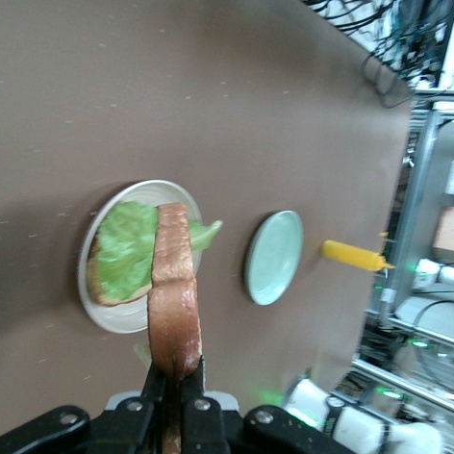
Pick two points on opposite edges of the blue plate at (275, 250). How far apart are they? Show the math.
Actual size: about 19.8 cm
Edges: (258, 303), (288, 211)
Apparent size = sqrt((288 - 258)^2 + (303 - 211)^2) = 97 px
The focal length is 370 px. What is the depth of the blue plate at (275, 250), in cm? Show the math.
Distance = focal length * actual size / apparent size = 370 * 19.8 / 97 = 75.5 cm
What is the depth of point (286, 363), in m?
1.036
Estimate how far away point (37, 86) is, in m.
0.343
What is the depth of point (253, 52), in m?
0.580
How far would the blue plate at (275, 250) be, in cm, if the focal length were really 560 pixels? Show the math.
Distance = focal length * actual size / apparent size = 560 * 19.8 / 97 = 114.3 cm
